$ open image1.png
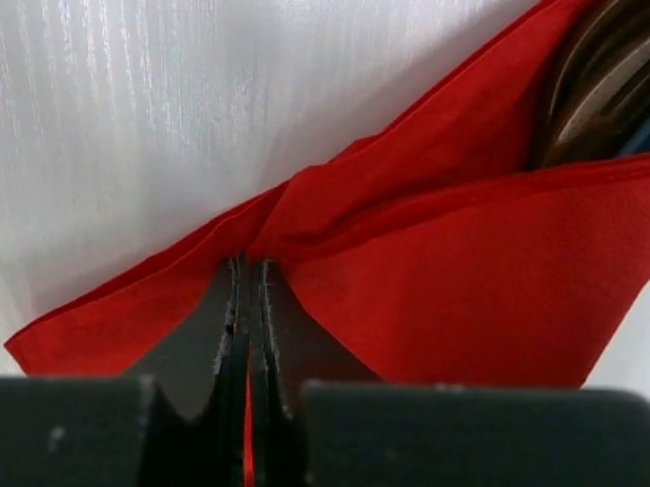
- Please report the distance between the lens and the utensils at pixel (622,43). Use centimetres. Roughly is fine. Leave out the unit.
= 14
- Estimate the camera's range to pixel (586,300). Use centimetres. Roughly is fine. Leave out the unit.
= 16
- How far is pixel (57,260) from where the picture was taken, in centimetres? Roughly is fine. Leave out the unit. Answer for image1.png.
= 13
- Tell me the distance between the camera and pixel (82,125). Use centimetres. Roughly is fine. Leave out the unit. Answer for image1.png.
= 12
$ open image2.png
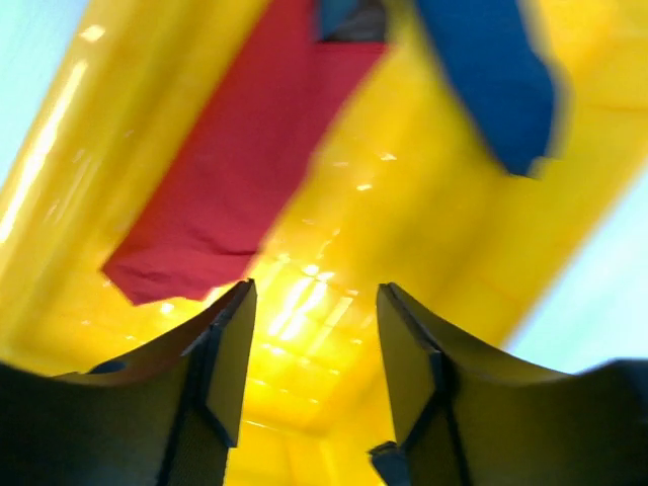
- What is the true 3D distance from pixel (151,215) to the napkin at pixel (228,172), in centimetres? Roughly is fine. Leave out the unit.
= 4
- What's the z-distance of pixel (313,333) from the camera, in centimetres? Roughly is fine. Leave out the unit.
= 26
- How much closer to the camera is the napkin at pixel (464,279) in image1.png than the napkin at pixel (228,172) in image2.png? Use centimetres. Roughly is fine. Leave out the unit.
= 3
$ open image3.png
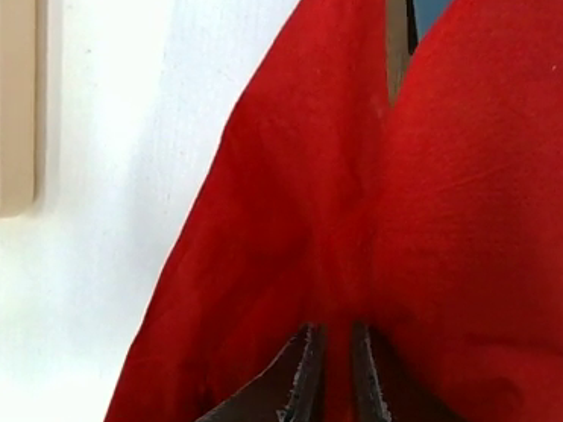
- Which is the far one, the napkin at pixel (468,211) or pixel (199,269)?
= pixel (199,269)
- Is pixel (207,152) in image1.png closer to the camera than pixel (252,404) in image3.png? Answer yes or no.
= no
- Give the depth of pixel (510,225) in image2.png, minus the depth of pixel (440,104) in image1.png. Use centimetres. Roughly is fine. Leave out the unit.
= 10
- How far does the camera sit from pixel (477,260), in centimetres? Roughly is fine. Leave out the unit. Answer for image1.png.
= 16
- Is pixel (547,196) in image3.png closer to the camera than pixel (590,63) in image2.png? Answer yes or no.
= yes
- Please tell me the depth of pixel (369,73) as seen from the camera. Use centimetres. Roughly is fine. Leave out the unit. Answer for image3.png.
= 14
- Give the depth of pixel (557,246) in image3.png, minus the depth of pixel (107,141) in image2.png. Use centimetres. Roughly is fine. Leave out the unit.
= -8
